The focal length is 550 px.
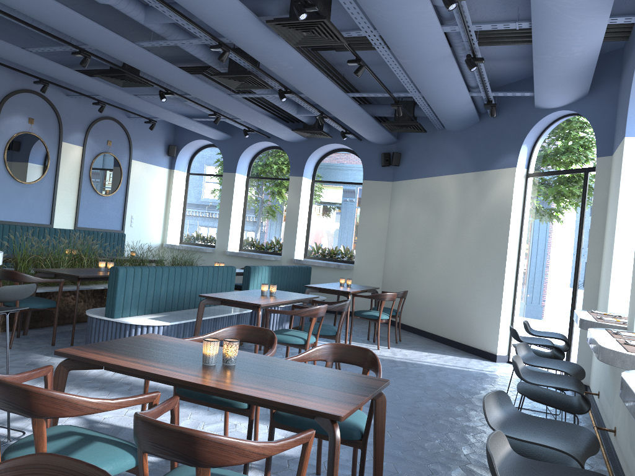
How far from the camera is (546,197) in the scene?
724cm

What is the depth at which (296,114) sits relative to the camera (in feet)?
31.8

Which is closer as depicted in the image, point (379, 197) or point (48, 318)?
point (48, 318)

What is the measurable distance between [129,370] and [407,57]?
449cm

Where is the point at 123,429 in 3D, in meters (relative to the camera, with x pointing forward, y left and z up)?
(3.68, 1.30, -1.29)

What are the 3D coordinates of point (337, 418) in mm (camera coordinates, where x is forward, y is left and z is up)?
(2035, -72, -667)

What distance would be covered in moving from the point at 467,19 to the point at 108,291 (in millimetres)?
4168

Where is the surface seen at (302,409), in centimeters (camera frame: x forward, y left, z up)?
(209, 6, -65)

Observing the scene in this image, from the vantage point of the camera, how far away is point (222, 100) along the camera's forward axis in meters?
8.49

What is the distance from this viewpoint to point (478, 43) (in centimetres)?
624

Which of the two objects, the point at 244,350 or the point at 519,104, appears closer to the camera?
the point at 244,350

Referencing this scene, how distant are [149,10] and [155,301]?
10.2ft

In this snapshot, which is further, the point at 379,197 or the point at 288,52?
the point at 379,197

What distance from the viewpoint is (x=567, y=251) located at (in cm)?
685

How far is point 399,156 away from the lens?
10322mm

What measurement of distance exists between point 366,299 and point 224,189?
394 cm

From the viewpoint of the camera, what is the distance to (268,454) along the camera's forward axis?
177 cm

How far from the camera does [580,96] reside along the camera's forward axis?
6.53 metres

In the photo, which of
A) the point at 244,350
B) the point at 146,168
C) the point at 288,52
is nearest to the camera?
the point at 288,52

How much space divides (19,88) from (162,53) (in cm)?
264

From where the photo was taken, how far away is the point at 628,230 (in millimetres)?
5188

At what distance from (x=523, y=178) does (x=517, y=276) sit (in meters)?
1.36

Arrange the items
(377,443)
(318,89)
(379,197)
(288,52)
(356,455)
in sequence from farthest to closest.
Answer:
1. (379,197)
2. (318,89)
3. (288,52)
4. (356,455)
5. (377,443)
